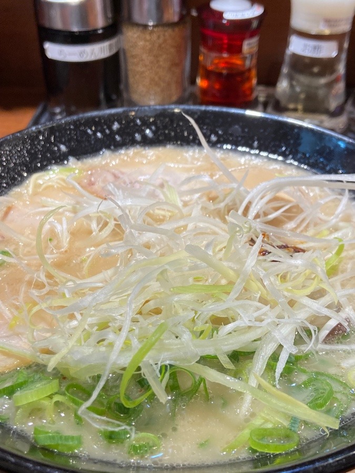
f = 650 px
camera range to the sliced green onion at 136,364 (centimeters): 27.0
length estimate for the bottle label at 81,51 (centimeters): 5.2
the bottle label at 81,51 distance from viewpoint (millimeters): 450
